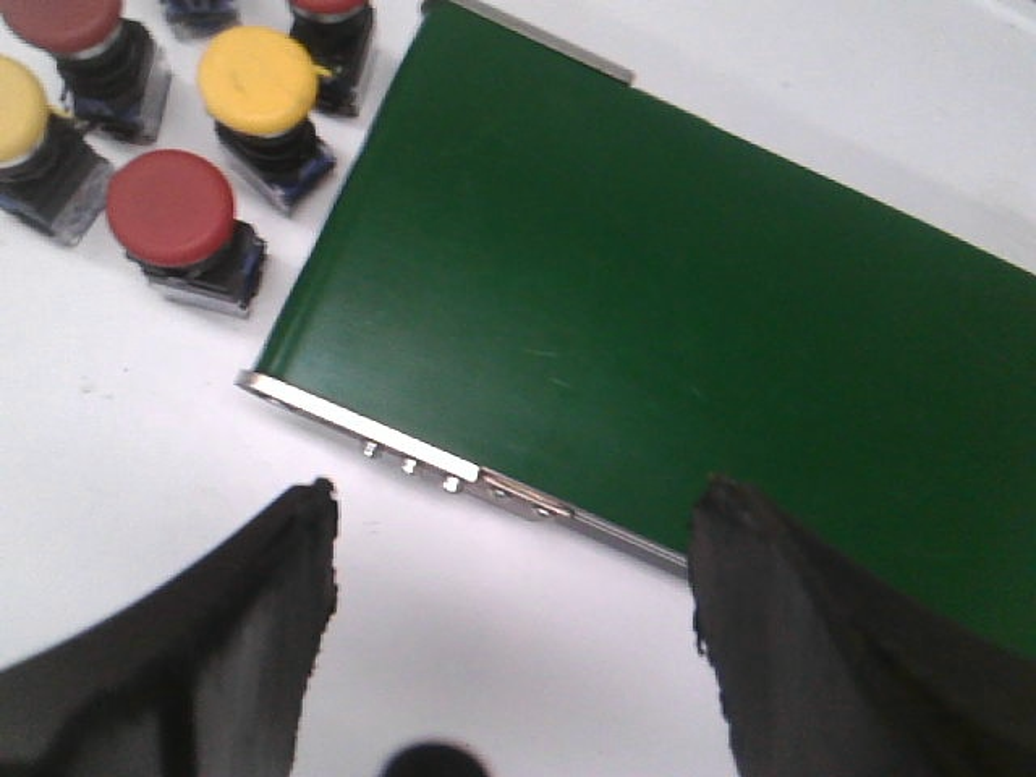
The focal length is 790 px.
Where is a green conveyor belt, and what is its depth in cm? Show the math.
Location: (570, 284)
Endpoints: (637, 532), (794, 164)
Size in pixels = sqrt((794 - 637)**2 + (532 - 164)**2) = 400 px
Physical size ~ 14.7 cm
Depth = focal length * physical size / size in pixels = 790 * 14.7 / 400 = 29.0 cm
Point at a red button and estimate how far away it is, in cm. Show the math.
Location: (170, 201)
Endpoints: (170, 151), (170, 267)
Size in pixels = 267 - 151 = 116 px
Physical size ~ 3.7 cm
Depth = focal length * physical size / size in pixels = 790 * 3.7 / 116 = 25.2 cm
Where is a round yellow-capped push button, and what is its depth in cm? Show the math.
Location: (256, 73)
Endpoints: (198, 80), (318, 80)
Size in pixels = 318 - 198 = 120 px
Physical size ~ 3.8 cm
Depth = focal length * physical size / size in pixels = 790 * 3.8 / 120 = 25.0 cm
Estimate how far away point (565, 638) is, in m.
0.31
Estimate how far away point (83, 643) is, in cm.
7.3
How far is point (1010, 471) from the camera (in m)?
0.28
